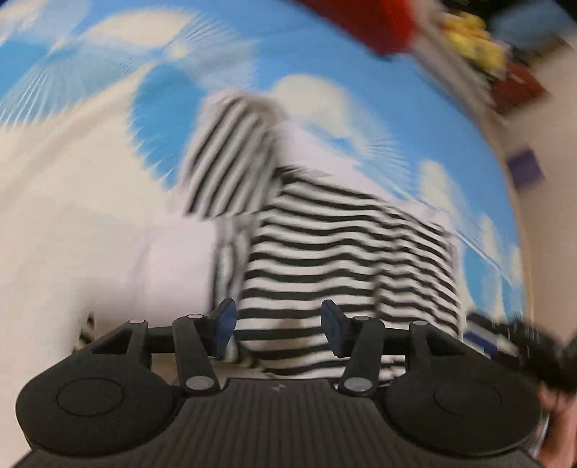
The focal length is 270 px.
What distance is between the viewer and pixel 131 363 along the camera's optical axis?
0.201ft

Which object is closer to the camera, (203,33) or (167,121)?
(167,121)

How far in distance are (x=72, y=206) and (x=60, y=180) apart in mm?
29

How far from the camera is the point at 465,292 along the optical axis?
418 mm

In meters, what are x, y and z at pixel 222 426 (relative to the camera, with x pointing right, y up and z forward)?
(-0.012, -0.039, 0.045)

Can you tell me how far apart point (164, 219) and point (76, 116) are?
146 millimetres

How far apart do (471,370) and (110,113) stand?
1.005ft

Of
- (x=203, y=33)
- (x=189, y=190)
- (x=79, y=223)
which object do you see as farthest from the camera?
(x=203, y=33)

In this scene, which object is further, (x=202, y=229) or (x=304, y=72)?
(x=304, y=72)

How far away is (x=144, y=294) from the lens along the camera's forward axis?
0.594ft

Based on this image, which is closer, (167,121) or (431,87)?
(167,121)

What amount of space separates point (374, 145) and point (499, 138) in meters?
1.34

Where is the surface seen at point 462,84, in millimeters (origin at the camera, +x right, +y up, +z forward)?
(905, 787, 945)

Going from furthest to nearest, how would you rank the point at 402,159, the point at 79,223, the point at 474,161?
the point at 474,161
the point at 402,159
the point at 79,223

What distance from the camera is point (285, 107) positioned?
12.23 inches

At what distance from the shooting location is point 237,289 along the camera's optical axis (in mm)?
214

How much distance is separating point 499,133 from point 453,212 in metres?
1.23

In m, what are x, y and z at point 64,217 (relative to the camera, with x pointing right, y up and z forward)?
(-0.174, 0.019, 0.162)

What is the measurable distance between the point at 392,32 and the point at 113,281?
750 mm

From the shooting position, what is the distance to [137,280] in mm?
181

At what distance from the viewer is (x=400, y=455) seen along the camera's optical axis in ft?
0.12

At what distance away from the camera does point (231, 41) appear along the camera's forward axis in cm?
30.1

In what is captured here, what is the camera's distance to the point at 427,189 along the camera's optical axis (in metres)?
0.43
